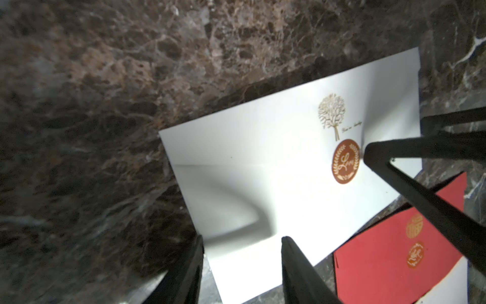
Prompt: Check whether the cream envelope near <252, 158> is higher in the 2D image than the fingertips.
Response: yes

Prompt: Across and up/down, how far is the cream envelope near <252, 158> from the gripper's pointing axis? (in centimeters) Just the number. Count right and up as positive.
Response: [0.8, 3.7]

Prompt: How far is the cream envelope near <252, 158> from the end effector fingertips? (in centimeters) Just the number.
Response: 4.5

